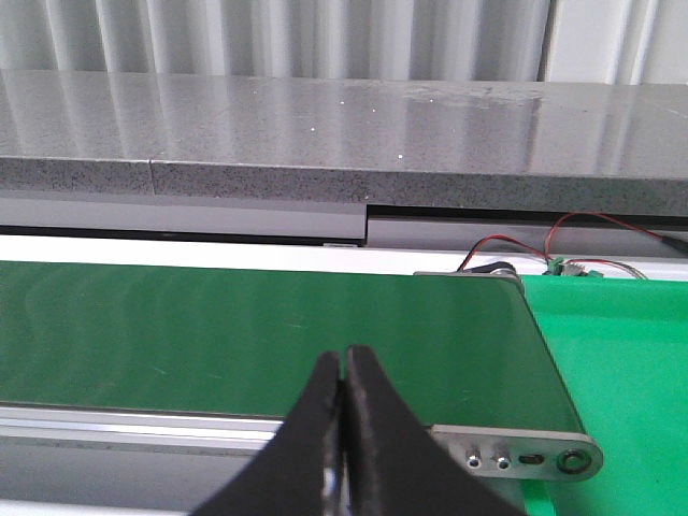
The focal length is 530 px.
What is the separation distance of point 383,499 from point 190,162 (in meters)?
0.532

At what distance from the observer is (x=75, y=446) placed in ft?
0.913

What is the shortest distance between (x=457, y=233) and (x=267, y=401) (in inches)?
14.25

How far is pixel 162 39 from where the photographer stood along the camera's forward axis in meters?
1.028

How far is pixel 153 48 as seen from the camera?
1046 mm

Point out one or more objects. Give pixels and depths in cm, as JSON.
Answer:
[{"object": "belt", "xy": [248, 344], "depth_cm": 31.9}]

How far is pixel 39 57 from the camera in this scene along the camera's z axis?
109.5 centimetres

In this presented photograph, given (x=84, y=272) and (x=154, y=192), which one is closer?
(x=84, y=272)

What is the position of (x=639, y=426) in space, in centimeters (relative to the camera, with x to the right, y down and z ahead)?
(19.7, 11.9, 35.2)

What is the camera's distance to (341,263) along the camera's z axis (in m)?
0.558

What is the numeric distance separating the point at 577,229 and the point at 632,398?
0.237 metres

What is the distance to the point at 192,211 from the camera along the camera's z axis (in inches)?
23.46

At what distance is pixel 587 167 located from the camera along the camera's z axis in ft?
1.823

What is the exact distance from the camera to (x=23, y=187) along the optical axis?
0.579 metres

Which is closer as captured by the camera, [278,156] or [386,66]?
[278,156]

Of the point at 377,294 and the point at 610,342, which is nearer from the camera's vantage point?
the point at 377,294

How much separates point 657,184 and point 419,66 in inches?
23.53

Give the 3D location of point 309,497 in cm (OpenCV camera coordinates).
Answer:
(-0.4, 3.0, 6.3)
